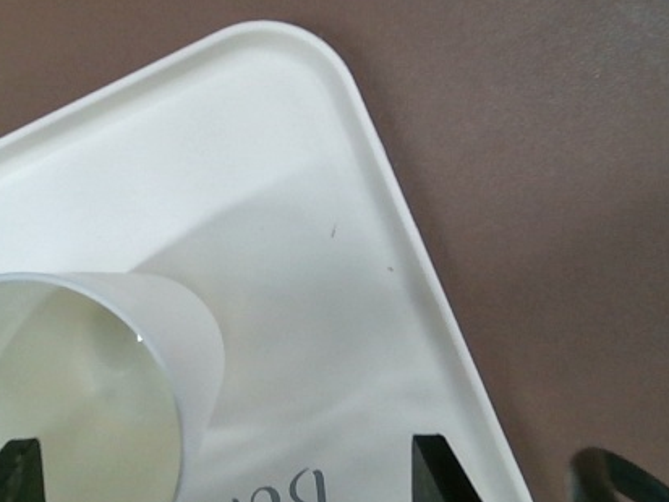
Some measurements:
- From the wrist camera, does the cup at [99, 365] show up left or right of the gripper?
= left
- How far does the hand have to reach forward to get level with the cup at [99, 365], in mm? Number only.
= 55
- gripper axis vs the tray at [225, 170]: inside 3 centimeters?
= no
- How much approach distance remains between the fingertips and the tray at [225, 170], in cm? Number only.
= 6.2
